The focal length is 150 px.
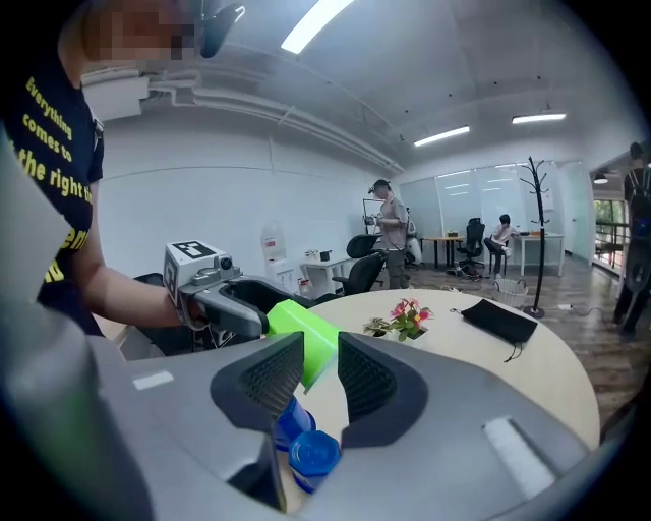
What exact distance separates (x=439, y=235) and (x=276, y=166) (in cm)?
421.3

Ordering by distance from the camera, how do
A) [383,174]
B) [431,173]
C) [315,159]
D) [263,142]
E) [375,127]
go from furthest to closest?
1. [383,174]
2. [431,173]
3. [375,127]
4. [315,159]
5. [263,142]

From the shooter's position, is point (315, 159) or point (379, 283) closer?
point (315, 159)

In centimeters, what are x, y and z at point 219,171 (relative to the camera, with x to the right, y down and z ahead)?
(-127.5, -105.2, 151.4)

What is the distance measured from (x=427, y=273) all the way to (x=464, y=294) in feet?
10.051

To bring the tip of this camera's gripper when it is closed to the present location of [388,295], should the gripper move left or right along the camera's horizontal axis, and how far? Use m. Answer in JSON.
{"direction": "right", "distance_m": 0.338}

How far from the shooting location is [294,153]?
7.215 feet

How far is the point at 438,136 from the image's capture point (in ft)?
7.179

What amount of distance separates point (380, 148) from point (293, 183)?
3040mm

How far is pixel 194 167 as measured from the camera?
1.314 meters

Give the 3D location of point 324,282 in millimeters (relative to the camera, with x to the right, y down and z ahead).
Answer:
(16, 353, 2173)

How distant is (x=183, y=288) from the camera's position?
146 millimetres

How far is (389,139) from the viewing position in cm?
328.3

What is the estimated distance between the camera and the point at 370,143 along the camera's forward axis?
10.670 feet

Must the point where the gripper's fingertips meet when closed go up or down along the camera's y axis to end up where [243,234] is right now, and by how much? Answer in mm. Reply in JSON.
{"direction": "up", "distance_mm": 338}

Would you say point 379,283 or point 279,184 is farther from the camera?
point 379,283

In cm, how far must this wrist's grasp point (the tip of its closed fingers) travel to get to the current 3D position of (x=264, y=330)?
6.0

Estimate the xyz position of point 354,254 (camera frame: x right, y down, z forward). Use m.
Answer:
(0.186, -0.017, 0.923)

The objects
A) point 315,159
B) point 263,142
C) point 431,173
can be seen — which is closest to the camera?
point 263,142

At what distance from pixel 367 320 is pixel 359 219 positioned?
2.953 meters

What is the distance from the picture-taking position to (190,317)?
0.496ft

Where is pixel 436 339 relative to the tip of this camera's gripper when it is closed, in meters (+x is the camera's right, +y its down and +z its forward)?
(0.345, 0.192, 0.260)

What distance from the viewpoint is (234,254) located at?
168.5 centimetres

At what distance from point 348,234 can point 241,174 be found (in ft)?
6.911

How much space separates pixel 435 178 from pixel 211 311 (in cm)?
499.8

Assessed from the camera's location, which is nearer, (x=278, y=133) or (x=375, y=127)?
(x=278, y=133)

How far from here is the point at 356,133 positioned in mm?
2864
